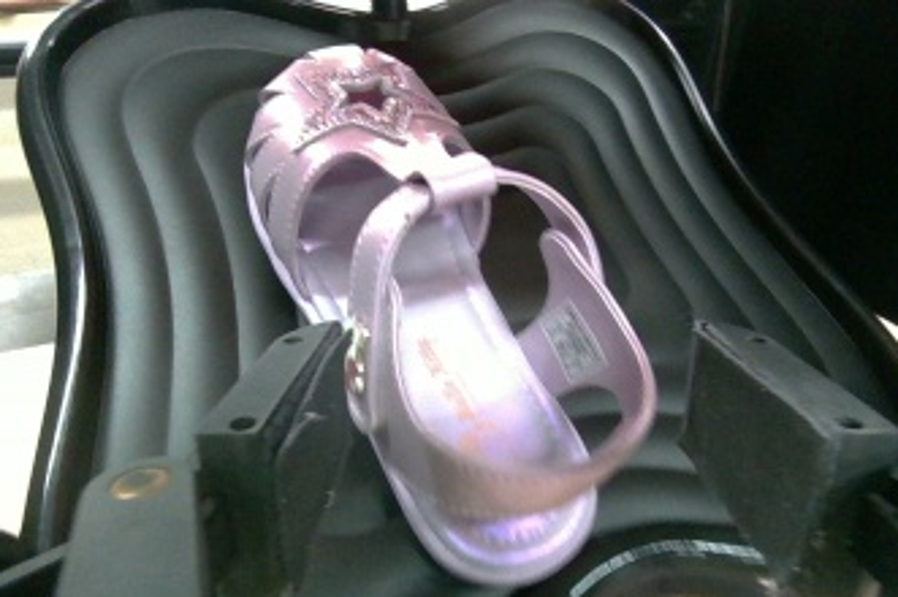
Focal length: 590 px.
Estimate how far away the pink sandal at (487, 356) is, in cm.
17.9
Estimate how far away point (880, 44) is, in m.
0.48
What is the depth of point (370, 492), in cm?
16.2
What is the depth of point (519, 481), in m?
0.11
